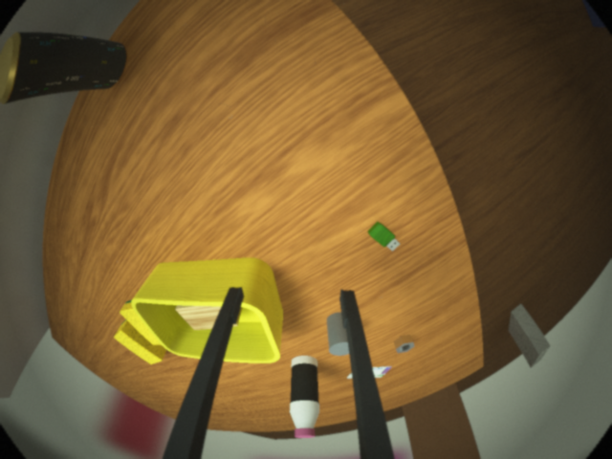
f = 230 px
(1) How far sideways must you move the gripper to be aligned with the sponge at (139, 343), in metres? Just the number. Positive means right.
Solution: -0.303
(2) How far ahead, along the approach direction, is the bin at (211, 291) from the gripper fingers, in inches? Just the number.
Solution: 1.7
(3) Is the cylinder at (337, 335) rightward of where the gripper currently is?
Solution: Yep
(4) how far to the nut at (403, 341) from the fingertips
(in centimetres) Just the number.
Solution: 28.7
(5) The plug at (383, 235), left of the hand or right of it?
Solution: right
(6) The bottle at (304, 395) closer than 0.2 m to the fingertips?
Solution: Nope
